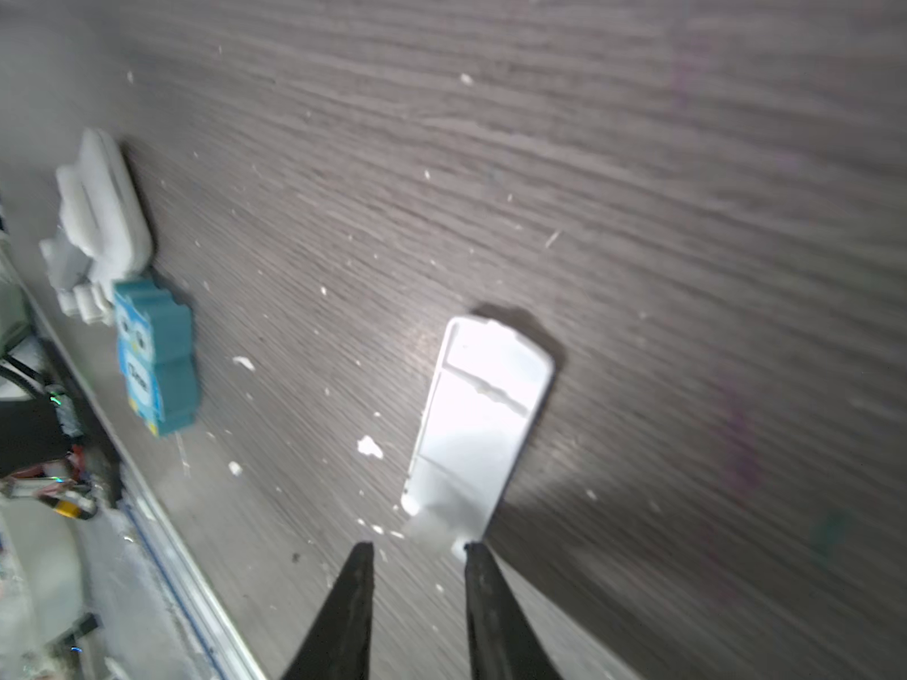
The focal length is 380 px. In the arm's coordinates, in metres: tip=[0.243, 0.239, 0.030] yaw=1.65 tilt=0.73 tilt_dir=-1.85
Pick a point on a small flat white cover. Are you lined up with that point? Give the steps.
Small flat white cover: pixel (482, 412)
Spot straight below the gripper: (449, 530)
Gap right in the picture ≈ 0.008 m
Gap up in the picture ≈ 0.034 m
Picture right, in the arm's axes = (cos(yaw), sin(yaw)) = (cos(1.65), sin(1.65)) = (-0.079, 0.997)
Picture up, in the arm's axes = (-sin(yaw), cos(yaw)) = (-0.997, -0.079)
Move = gap right · picture right + gap up · picture up = 0.008 · (-0.079, 0.997) + 0.034 · (-0.997, -0.079) = (-0.035, 0.005) m
Target = tip + move = (0.243, 0.239) + (-0.035, 0.005) = (0.208, 0.244) m
Distance to move = √((-0.035)² + 0.005²) = 0.035 m
Lined up (within 0.02 m)? 0.035 ≥ 0.02, so no
